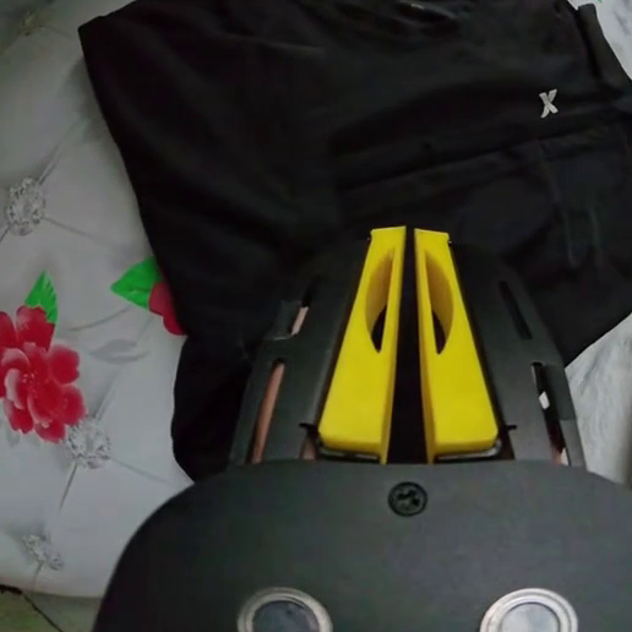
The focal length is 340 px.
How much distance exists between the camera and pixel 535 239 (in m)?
0.258

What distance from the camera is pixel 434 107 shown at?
236 mm

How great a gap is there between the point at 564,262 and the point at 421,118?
195mm

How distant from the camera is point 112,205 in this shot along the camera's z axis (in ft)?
0.717

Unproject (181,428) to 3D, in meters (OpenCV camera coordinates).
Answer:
(-0.087, 0.073, 0.216)

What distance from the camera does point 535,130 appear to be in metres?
0.253

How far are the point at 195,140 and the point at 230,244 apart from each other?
0.243ft

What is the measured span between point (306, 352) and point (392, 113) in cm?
22.9

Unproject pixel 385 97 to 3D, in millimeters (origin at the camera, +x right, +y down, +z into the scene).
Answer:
(47, -170, 230)

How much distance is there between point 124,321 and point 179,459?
3.77 inches

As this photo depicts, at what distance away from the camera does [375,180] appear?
23.8cm

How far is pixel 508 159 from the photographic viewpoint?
0.251 meters

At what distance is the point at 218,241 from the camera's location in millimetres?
216

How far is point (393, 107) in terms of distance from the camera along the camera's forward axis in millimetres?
231

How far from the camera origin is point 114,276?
22.4 cm

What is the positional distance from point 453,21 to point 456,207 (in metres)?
0.199

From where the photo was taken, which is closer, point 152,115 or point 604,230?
point 152,115

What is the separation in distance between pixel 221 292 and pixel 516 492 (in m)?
0.197

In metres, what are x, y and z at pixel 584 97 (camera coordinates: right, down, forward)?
(0.305, -0.247, 0.258)
